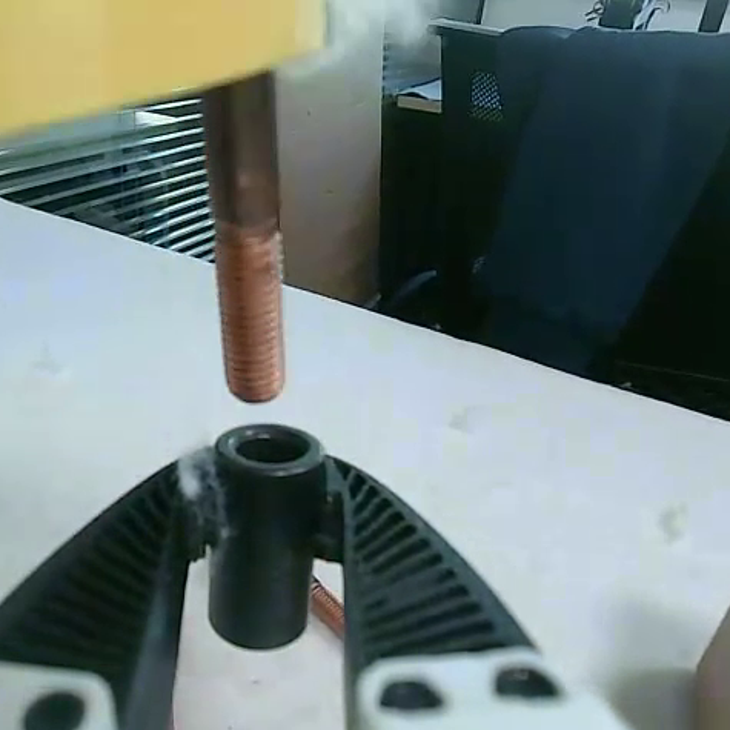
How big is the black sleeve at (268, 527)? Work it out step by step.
True span ≈ 4.0 cm
Opposite edges: (265, 649), (271, 425)
Span in pixels = √((271 - 265)² + (649 - 425)²) = 224 px
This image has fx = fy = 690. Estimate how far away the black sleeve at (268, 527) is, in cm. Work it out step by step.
Distance = focal length · true span / span in pixels = 690 · 4.0 / 224 = 12.3 cm
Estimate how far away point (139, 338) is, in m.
0.46
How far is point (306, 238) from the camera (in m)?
1.39
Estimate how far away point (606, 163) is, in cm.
45.0
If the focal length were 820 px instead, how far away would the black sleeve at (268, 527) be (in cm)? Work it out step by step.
Distance = focal length · true span / span in pixels = 820 · 4.0 / 224 = 14.6 cm
